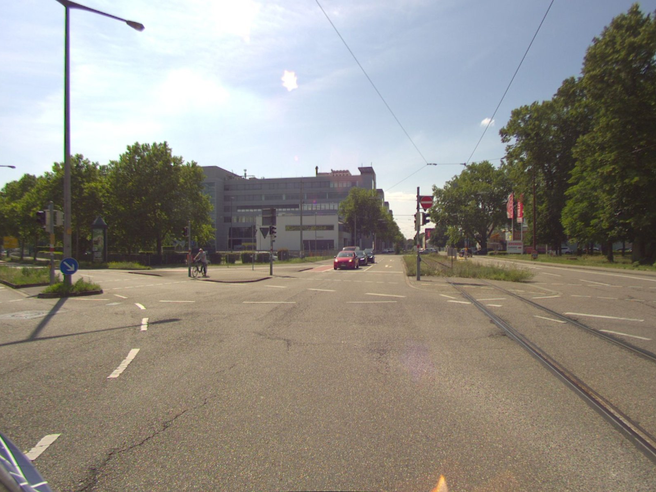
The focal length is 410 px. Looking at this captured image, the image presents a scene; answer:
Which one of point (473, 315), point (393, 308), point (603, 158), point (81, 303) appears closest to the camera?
point (473, 315)

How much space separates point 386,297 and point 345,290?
328 cm

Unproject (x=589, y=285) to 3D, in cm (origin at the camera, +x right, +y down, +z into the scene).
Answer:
(1071, 158, 1670)

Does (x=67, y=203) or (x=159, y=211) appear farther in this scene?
(x=159, y=211)

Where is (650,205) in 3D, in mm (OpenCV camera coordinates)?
(27730, -3387, 35025)

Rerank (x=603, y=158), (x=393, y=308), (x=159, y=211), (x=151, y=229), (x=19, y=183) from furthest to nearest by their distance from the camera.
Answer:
(x=19, y=183), (x=151, y=229), (x=159, y=211), (x=603, y=158), (x=393, y=308)

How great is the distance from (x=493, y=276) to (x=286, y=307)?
1294cm

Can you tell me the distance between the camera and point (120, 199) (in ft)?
172

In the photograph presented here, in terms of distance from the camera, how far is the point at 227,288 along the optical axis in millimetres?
17981

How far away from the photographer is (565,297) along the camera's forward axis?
12714mm

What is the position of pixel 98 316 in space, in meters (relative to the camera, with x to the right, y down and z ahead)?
(-5.33, 1.59, 9.53)

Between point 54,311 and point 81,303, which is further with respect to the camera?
point 81,303

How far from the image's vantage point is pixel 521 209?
72.1 m

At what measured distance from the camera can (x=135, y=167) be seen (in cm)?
5306

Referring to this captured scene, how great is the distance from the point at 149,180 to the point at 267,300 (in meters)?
44.9

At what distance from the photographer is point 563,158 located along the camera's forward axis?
53219 mm

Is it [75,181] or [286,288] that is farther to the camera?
[75,181]

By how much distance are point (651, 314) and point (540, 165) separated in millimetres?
55942

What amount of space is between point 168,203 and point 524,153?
158ft

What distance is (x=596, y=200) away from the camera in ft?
125

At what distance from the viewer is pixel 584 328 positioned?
7.57m

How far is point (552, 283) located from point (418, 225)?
20.6ft

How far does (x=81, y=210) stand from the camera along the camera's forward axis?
48.9m
